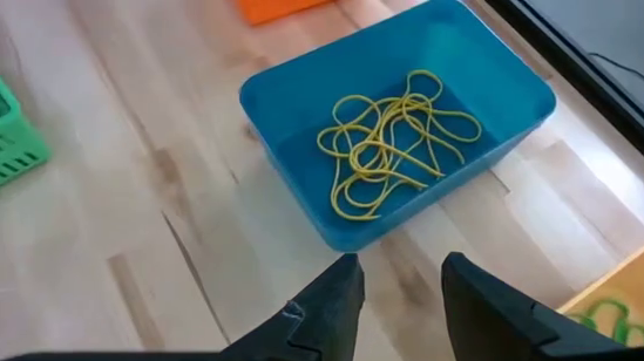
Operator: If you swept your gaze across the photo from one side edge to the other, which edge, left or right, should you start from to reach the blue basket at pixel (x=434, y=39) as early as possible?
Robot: Right
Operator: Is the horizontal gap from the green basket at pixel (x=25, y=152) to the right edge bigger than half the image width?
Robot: Yes
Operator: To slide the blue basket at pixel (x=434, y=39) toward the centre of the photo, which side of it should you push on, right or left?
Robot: Right
